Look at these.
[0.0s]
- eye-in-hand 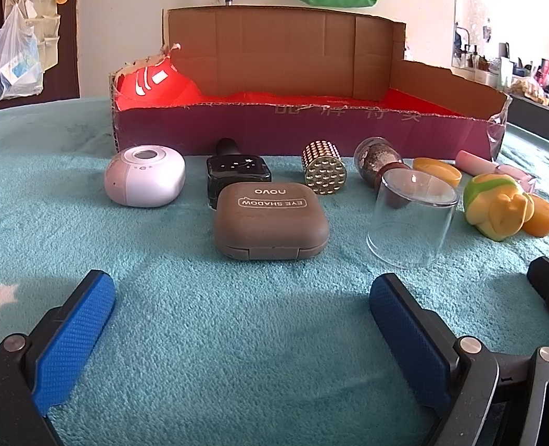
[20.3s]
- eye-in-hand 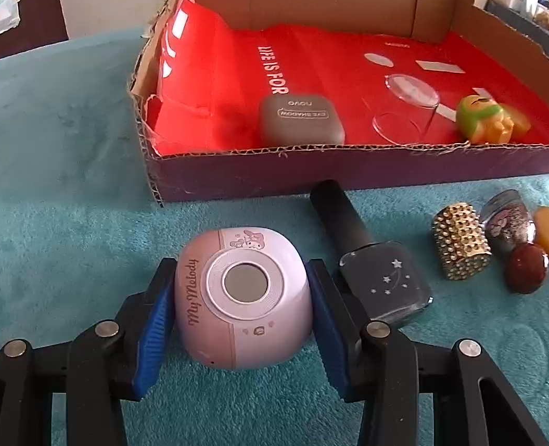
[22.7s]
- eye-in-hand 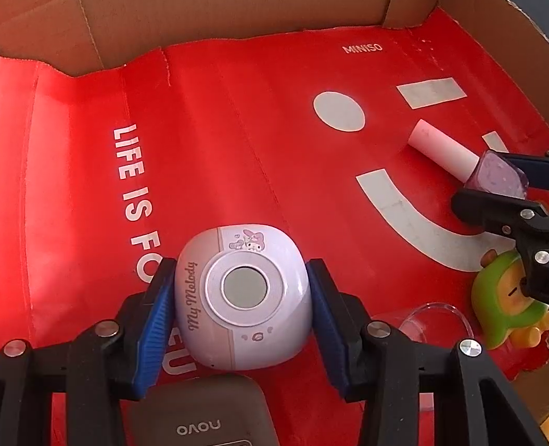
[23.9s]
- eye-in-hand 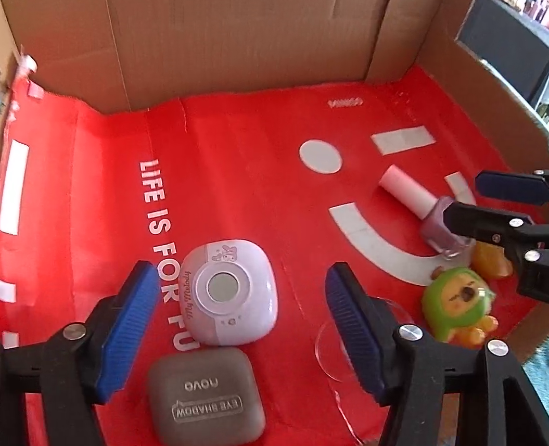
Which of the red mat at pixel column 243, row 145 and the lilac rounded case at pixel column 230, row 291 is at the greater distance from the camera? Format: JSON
{"value": "red mat"}

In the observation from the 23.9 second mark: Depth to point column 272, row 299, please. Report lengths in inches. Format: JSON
{"value_in": 5.7}

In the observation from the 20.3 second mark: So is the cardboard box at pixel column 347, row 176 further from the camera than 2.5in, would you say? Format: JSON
{"value": true}

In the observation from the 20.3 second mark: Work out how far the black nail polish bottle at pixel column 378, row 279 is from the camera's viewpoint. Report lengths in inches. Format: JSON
{"value_in": 4.7}

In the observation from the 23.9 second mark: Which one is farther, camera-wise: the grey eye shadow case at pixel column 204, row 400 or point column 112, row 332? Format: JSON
{"value": "grey eye shadow case at pixel column 204, row 400"}

